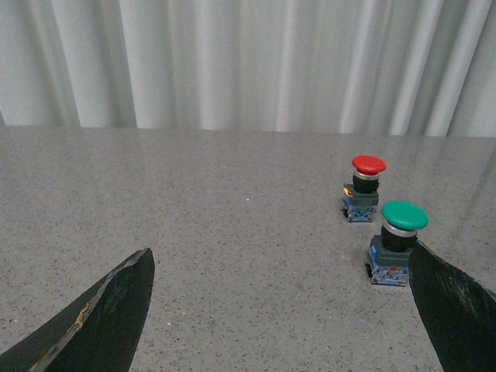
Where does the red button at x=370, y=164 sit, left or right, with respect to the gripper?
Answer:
right
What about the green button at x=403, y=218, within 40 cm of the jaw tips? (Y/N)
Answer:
Y.
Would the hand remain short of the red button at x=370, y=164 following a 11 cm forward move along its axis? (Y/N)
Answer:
Y.
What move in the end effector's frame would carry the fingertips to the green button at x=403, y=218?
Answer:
11.9 cm to the right; 7.6 cm down; 12.9 cm forward.
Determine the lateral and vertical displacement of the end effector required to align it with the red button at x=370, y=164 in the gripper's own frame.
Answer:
12.8 cm to the right; 7.7 cm down.
